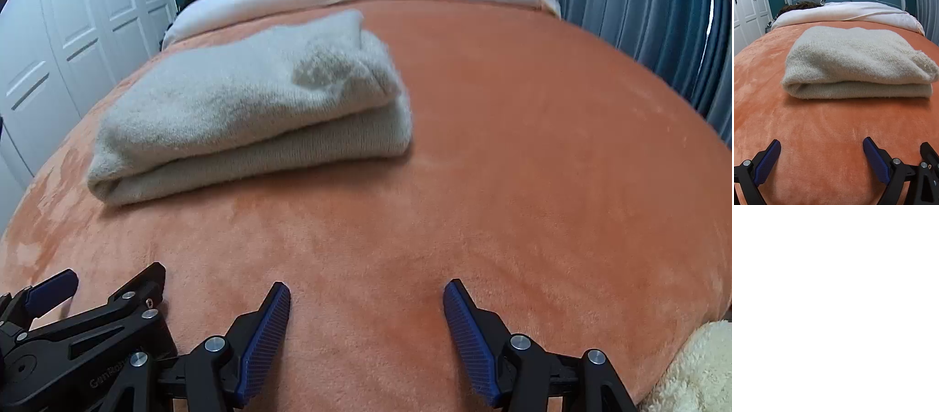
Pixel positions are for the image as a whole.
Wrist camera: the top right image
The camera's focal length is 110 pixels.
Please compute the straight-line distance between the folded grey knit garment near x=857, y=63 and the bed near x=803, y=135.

Around 10.5 cm

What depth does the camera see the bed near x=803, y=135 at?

Around 12.0 cm

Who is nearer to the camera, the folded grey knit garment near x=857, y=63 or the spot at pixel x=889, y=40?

The folded grey knit garment near x=857, y=63

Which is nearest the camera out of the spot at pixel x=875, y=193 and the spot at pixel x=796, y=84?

The spot at pixel x=875, y=193

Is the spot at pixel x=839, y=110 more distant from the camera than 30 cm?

No

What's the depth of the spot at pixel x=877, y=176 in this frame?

Around 7.2 cm

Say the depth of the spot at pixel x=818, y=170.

Around 9.6 cm

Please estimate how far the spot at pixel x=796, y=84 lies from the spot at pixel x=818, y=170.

Around 10.7 cm

